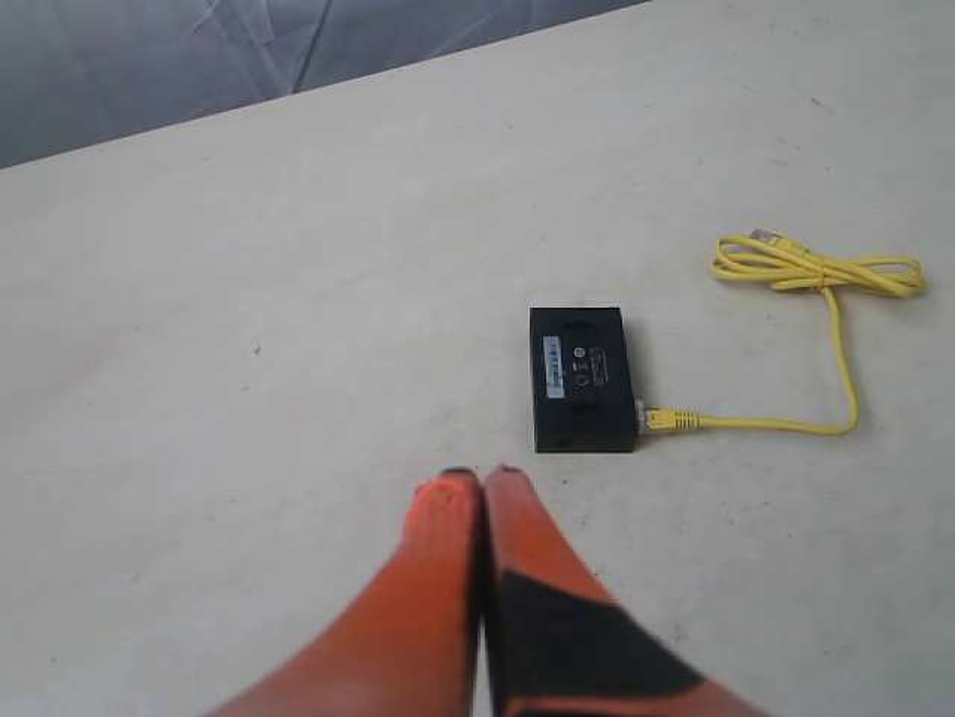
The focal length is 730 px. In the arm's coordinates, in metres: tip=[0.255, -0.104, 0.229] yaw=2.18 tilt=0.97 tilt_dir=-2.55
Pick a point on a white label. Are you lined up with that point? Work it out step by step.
White label: at (552, 342)
Going straight down, the gripper lands: below the image
Error right in the image ≈ 0.048 m
Error up in the image ≈ 0.190 m
Image right, in the arm's axes = (cos(yaw), sin(yaw)) = (cos(2.18), sin(2.18)) = (-0.572, 0.820)
Image up, in the arm's axes = (-sin(yaw), cos(yaw)) = (-0.820, -0.572)
Move = error right × image right + error up × image up = 0.048 × (-0.572, 0.820) + 0.190 × (-0.820, -0.572) = (-0.183, -0.069) m
New position = tip + move = (0.255, -0.104) + (-0.183, -0.069) = (0.072, -0.173) m
Distance to move = √((-0.183)² + (-0.069)²) = 0.196 m
Lined up (within 0.02 m)? 0.196 ≥ 0.02, so no
